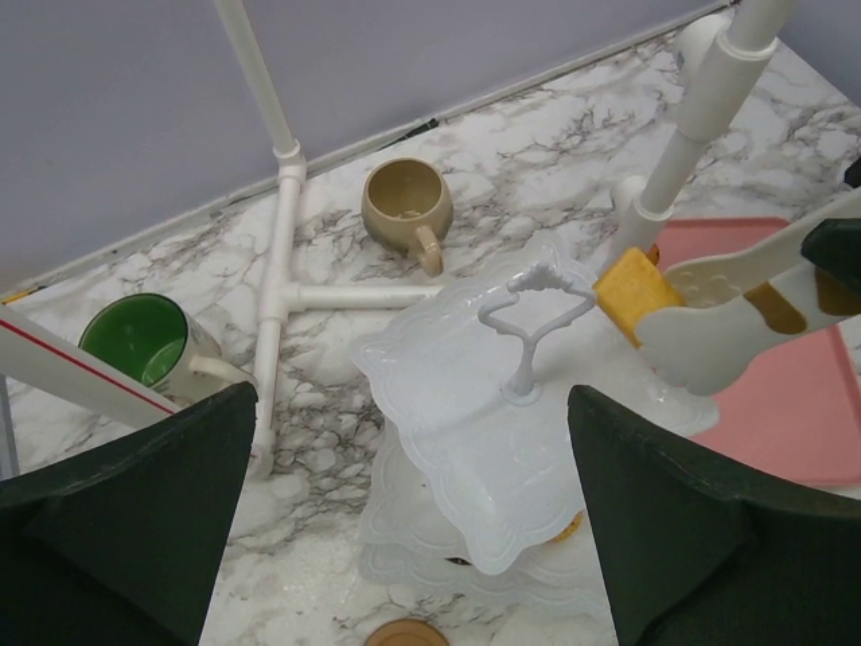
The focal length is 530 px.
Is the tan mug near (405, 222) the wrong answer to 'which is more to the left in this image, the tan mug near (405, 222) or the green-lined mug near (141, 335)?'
Yes.
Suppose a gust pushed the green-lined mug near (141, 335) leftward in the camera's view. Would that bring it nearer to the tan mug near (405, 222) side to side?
No.
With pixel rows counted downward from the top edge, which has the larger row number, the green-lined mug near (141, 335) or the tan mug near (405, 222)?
The green-lined mug.
